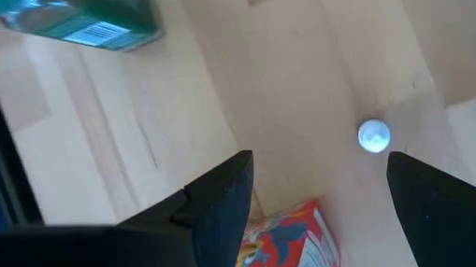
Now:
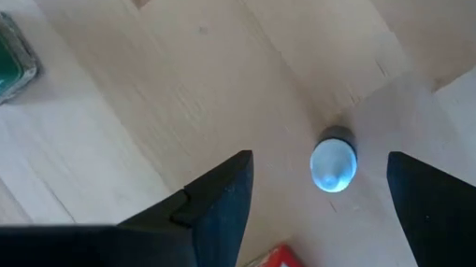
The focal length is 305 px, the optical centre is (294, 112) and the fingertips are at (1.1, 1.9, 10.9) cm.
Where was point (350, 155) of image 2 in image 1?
[387, 132]
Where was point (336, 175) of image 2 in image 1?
[377, 140]
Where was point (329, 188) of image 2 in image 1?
[371, 147]
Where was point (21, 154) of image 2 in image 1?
[125, 94]
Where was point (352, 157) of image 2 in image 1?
[388, 133]
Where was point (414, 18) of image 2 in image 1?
[442, 55]
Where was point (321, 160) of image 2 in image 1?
[367, 131]
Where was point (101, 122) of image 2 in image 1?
[197, 82]
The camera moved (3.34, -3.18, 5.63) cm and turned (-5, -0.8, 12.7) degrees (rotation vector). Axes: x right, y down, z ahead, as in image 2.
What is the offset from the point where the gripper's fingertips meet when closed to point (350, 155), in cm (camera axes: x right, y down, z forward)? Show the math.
In image 1: (387, 132)
Lens distortion: small
Without the rotation = (387, 132) rotated by (5, 0.8, -12.7) degrees = (391, 84)
Parallax in y = 84 − 155 = -71 px
Pixels from centre = 84 − 112 = -28 px
Depth = (focal length × move down − pixels from centre × move ahead) ÷ parallax = (305 × (-3.18) − (-28) × 5.63) ÷ (-71) = (-969.9 − (-157.64)) ÷ (-71) = -812.26 ÷ (-71) = 11.4 cm
Right of the camera = (x − centre x) × depth ÷ focal length = (350 − 294) × 11.4 ÷ 305 = 2.1 cm
Down from the camera = (y − centre y) × depth ÷ focal length = (155 − 112) × 11.4 ÷ 305 = 1.6 cm
From the fingertips = (right, down, depth) − fingertips = (2.1, 1.6, 11.4) − (1.1, 1.9, 10.9) = (1.0, -0.3, 0.5) cm
Between the fingers? maybe
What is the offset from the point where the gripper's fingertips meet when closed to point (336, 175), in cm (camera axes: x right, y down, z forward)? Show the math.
In image 1: (377, 140)
Lens distortion: small
Without the rotation = (377, 140) rotated by (5, 0.8, -12.7) degrees = (383, 94)
Parallax in y = 94 − 175 = -81 px
Pixels from centre = 94 − 112 = -18 px
Depth = (focal length × move down − pixels from centre × move ahead) ÷ parallax = (305 × (-3.18) − (-18) × 5.63) ÷ (-81) = (-969.9 − (-101.34)) ÷ (-81) = -868.56 ÷ (-81) = 10.7 cm
Right of the camera = (x − centre x) × depth ÷ focal length = (336 − 294) × 10.7 ÷ 305 = 1.5 cm
Down from the camera = (y − centre y) × depth ÷ focal length = (175 − 112) × 10.7 ÷ 305 = 2.2 cm
From the fingertips = (right, down, depth) − fingertips = (1.5, 2.2, 10.7) − (1.1, 1.9, 10.9) = (0.4, 0.3, -0.2) cm
Between the fingers? yes
